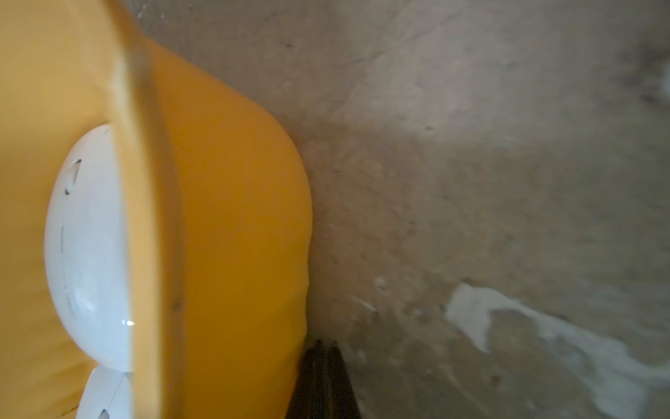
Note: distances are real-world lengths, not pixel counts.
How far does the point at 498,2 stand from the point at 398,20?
2.5 centimetres

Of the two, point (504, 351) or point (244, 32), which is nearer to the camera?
point (504, 351)

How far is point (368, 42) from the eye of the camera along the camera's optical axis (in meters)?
0.086

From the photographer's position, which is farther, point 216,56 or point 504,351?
point 216,56

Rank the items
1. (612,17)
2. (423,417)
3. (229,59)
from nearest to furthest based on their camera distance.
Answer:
(612,17), (423,417), (229,59)

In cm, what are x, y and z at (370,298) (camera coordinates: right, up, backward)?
(1.2, -2.8, -9.1)

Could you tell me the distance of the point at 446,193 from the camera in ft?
0.264

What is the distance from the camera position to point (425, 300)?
8.4 cm

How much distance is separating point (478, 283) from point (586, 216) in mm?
29

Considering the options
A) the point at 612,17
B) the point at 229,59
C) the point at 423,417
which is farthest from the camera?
the point at 229,59

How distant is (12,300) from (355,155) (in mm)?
172

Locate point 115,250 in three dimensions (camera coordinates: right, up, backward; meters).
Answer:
(-0.077, -0.013, -0.089)

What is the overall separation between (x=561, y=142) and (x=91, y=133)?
0.544ft

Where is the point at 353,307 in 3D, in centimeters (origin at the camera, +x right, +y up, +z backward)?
(0.6, -3.2, -9.4)

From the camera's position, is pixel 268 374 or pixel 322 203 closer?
pixel 268 374

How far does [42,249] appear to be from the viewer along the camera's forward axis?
0.122 metres

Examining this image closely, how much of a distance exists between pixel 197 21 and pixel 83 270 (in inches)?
4.14

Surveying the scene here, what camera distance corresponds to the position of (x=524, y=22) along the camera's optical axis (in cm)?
7.1

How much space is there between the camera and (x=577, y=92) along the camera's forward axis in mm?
68

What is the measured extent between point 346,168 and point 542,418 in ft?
0.278

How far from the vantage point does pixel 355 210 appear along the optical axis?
91mm

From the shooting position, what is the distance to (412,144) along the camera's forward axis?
83 millimetres

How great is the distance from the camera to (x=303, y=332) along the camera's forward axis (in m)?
0.091
